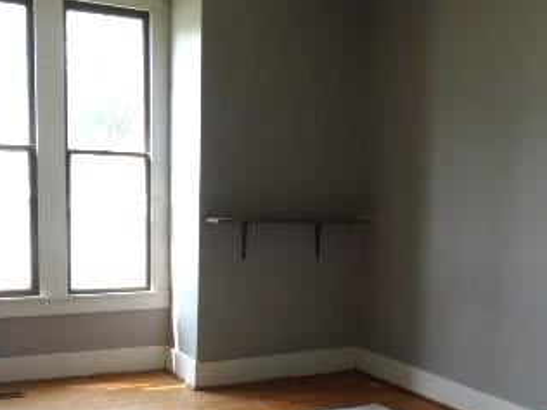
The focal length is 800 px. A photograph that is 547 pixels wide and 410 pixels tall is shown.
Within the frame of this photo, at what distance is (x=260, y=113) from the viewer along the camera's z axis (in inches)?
199

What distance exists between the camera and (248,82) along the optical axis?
16.5 ft

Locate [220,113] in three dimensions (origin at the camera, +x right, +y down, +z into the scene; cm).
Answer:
(-31, -55, 494)

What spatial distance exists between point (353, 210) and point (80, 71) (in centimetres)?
195

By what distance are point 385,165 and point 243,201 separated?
95cm

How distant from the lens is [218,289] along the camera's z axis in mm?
4984

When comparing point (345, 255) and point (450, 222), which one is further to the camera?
point (345, 255)

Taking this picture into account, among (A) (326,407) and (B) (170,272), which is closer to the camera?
(A) (326,407)

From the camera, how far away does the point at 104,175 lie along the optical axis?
17.3 ft

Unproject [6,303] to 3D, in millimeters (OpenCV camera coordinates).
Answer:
(-1611, 604, 4964)

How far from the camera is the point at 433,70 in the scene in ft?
15.4

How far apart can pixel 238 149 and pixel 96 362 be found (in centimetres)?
166

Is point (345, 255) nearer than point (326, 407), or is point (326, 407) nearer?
point (326, 407)

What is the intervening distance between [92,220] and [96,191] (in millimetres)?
190

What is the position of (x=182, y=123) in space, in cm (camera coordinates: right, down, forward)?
(-57, -51, 517)

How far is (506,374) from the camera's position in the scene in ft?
13.4

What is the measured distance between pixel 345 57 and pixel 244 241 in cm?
139

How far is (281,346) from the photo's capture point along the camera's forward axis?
17.0 feet

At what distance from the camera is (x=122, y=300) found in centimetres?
528

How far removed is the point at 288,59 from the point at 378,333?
1.86 metres

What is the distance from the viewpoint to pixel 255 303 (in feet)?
16.7
